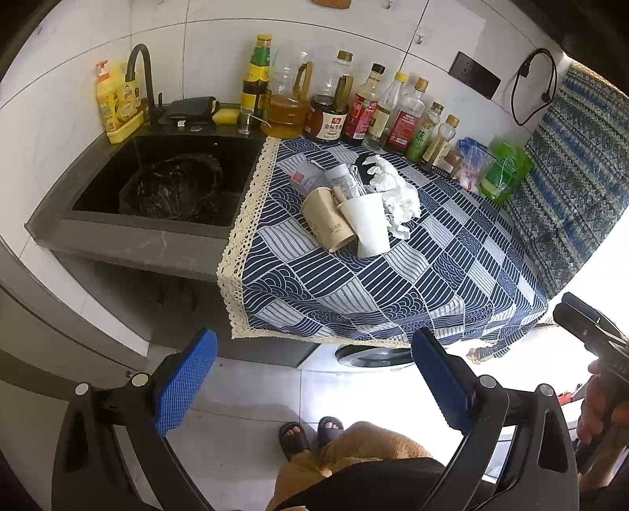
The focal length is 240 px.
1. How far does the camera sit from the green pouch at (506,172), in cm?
about 60.7 cm
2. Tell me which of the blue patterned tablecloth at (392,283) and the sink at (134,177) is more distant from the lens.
the sink
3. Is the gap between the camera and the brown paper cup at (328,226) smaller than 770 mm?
yep
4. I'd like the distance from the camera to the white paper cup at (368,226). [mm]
about 350 mm
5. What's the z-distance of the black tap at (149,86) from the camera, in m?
about 0.383 m
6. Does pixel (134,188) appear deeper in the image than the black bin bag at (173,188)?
nope
